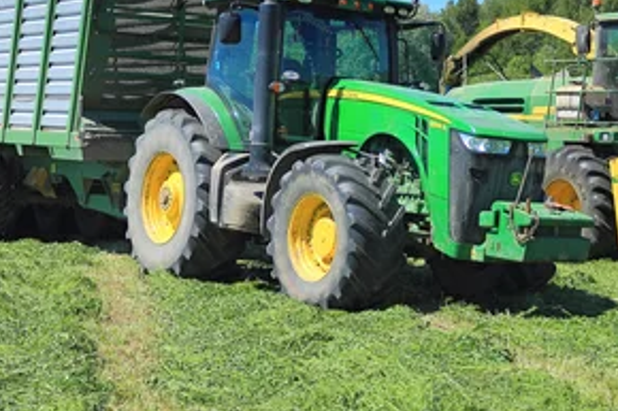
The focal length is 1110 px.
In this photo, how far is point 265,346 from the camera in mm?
6524

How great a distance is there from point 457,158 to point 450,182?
16 centimetres

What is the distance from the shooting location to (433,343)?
641 centimetres

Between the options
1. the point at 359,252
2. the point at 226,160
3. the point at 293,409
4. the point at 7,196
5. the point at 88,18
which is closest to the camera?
the point at 293,409

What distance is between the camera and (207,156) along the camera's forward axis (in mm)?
9043

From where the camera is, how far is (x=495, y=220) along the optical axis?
23.8 ft

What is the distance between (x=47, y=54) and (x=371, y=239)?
5373 mm

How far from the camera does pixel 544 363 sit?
6188mm

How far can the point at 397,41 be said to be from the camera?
9324mm

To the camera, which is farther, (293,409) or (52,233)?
(52,233)

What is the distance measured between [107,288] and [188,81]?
9.90 feet

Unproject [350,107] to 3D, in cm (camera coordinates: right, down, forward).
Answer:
(32, -75, 850)

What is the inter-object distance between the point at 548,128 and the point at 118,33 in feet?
14.9

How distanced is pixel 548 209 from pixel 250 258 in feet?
13.1

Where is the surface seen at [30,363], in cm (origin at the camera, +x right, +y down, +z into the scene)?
(-149, 85, 628)

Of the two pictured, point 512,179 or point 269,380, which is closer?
point 269,380

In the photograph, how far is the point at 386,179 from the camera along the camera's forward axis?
7.77 metres

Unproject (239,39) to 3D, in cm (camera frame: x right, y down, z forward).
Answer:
(-54, -131, 880)

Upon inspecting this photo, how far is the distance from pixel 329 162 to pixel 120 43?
403 cm

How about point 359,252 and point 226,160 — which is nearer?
point 359,252

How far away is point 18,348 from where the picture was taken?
6.64 meters

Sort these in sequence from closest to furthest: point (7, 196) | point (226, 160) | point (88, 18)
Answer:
point (226, 160), point (88, 18), point (7, 196)

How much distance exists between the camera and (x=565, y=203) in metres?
10.9
